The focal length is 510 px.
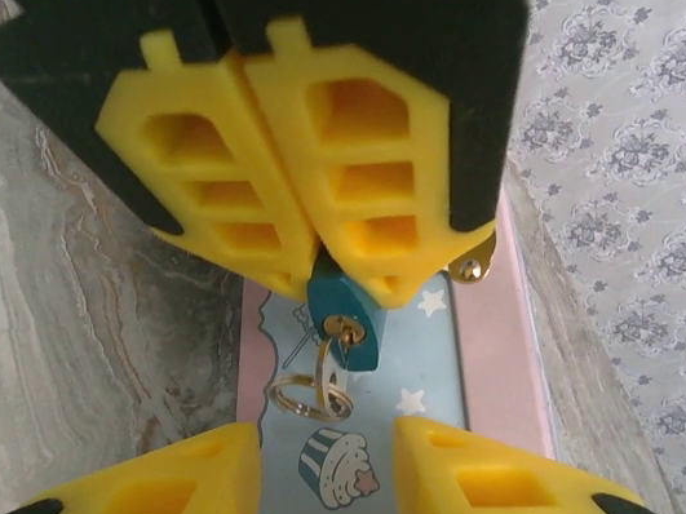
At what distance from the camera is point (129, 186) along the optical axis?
67 millimetres

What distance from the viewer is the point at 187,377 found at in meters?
0.172

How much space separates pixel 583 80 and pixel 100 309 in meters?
0.498

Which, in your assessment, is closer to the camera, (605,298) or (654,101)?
(654,101)

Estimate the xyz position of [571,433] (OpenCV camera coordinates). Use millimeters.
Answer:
(180, 139, 404)

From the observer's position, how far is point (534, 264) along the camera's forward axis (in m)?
0.466

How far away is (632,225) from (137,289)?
0.505m

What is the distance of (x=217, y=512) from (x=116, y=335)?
0.111 meters

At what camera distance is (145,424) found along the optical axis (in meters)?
0.156

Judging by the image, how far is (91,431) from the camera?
0.470 feet

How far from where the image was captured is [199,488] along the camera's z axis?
6.7 cm

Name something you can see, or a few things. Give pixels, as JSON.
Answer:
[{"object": "printed cupcake", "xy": [352, 472]}, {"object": "thin brass key ring", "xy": [306, 397]}]

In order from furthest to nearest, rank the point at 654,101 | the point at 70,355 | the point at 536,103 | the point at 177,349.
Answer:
the point at 536,103 > the point at 654,101 > the point at 177,349 > the point at 70,355

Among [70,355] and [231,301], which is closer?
[70,355]

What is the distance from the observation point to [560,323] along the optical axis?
1.529 ft

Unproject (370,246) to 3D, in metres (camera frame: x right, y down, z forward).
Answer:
(0.004, -0.002, 0.078)

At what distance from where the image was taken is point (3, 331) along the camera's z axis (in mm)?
134

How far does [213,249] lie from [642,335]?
58.4cm
